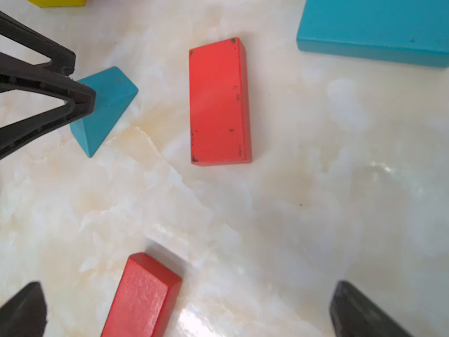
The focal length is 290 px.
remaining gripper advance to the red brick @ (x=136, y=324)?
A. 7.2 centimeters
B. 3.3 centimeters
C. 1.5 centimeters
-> B
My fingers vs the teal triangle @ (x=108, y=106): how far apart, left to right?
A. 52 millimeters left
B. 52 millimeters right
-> A
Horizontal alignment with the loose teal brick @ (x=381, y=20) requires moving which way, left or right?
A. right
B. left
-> A
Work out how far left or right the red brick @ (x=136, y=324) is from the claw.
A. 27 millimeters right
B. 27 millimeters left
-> B
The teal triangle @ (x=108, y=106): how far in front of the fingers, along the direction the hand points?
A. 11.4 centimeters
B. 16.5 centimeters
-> A
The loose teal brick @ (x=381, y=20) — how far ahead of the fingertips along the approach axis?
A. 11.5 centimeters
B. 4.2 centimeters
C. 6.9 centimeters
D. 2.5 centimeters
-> C
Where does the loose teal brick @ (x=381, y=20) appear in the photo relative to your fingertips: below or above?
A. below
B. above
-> B
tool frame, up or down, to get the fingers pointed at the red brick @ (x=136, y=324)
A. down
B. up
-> A
